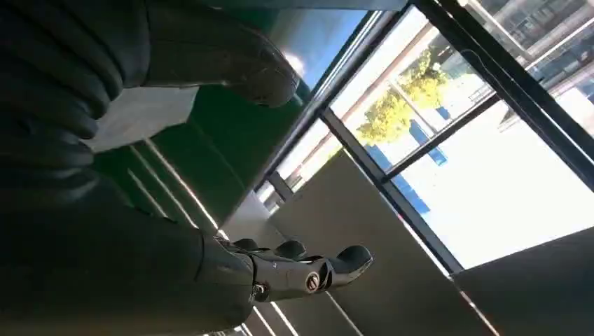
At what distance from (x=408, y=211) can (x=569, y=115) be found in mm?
1505

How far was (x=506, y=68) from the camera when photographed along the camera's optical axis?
2221 millimetres

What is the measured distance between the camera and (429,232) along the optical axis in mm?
3047

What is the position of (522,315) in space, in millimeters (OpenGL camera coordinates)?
(1846, -1200, -2471)

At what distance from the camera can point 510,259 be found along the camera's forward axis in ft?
7.849

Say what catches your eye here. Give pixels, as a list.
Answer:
- white parcel (140,115)

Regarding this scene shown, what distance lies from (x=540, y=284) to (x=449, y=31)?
2.082 m

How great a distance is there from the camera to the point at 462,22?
231.9cm

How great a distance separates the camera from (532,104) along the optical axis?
2.178 m

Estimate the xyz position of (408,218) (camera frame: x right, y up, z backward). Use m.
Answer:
(1.113, -0.498, -3.088)

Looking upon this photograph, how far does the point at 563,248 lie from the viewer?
6.962 ft

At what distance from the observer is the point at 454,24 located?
7.712 ft

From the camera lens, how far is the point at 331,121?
3.308 metres
